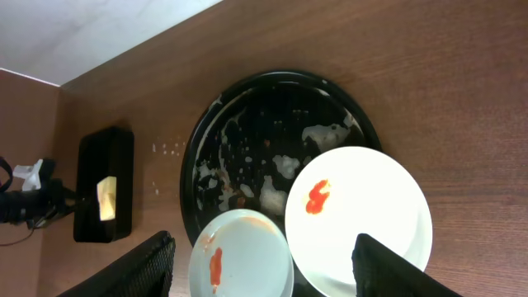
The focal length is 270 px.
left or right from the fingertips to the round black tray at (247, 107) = left
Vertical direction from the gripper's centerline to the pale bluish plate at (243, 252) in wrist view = down
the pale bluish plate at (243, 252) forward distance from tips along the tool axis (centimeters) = 24.8
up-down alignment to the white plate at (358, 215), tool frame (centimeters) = down by 15.1
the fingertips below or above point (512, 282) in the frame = above
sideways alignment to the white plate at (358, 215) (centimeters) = right by 12.3
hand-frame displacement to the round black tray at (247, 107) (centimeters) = left by 2.9; down by 6.2; forward by 39.3
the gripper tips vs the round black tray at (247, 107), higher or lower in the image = lower
